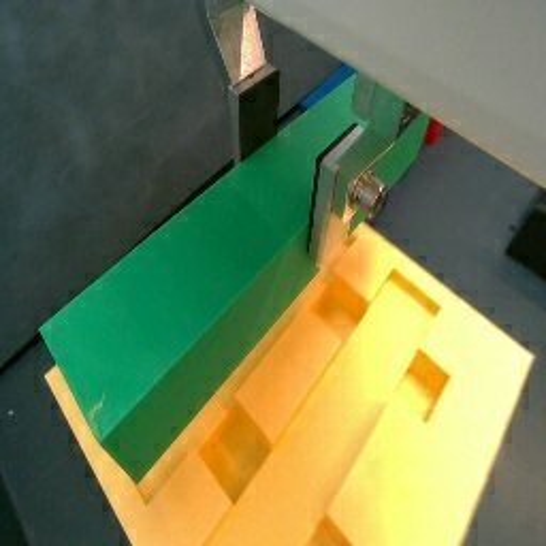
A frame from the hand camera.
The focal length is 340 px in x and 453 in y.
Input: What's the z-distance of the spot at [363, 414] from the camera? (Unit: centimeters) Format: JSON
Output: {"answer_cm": 21.4}
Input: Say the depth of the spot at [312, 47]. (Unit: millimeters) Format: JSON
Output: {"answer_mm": 453}
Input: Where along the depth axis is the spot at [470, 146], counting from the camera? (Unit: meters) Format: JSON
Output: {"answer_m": 0.407}
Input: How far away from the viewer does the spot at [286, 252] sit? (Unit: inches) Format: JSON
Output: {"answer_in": 4.8}
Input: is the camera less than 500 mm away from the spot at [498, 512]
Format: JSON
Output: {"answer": true}
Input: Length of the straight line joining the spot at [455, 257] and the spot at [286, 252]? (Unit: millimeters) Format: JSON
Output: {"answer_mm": 272}
